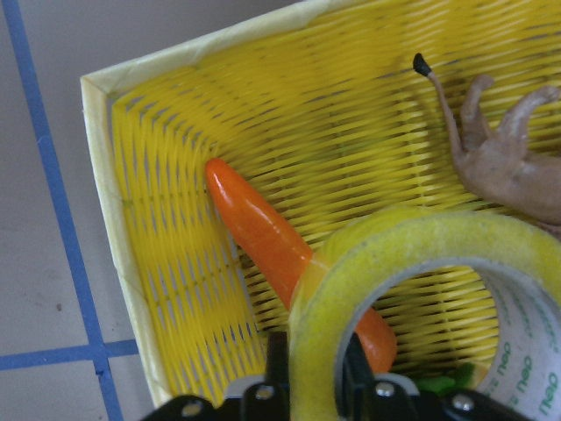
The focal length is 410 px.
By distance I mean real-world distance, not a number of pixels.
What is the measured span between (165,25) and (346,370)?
201 millimetres

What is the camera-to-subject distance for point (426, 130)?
0.690 ft

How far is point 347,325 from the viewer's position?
0.128 meters

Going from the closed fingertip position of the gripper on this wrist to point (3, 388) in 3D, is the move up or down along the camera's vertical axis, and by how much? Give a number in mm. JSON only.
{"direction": "down", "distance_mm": 63}

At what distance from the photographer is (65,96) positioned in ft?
0.786

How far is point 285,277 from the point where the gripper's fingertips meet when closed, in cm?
5.3

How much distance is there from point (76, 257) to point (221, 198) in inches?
4.33

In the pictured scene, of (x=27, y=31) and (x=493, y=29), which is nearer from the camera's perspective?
(x=493, y=29)

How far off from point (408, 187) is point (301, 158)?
0.194 ft

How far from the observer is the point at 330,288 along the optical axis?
128mm

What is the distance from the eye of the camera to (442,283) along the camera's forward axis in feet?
0.717

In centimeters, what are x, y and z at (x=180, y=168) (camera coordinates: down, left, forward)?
(-2.1, 5.3, 21.0)

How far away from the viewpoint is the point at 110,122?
0.594 ft

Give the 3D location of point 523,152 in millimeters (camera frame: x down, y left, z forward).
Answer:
(-26, -109, 183)

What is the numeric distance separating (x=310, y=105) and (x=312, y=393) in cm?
14.2

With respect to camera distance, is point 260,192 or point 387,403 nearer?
point 387,403

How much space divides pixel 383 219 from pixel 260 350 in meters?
0.137

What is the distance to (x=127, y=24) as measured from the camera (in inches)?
9.01

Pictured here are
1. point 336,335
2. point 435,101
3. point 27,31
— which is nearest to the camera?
point 336,335

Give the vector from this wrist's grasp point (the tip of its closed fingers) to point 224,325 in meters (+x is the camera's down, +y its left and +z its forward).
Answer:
(0.005, 0.043, 0.060)

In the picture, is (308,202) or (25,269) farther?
(25,269)

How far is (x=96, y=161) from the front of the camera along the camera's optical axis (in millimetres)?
177

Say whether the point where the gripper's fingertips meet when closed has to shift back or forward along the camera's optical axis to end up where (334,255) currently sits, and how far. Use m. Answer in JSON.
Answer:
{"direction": "back", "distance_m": 0.024}

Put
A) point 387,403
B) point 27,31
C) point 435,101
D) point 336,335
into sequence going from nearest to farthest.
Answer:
point 387,403 < point 336,335 < point 435,101 < point 27,31

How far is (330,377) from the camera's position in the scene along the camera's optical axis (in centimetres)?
12.9

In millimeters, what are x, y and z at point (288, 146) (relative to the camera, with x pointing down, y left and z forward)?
(-35, -4, 221)

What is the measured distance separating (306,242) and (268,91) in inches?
3.19
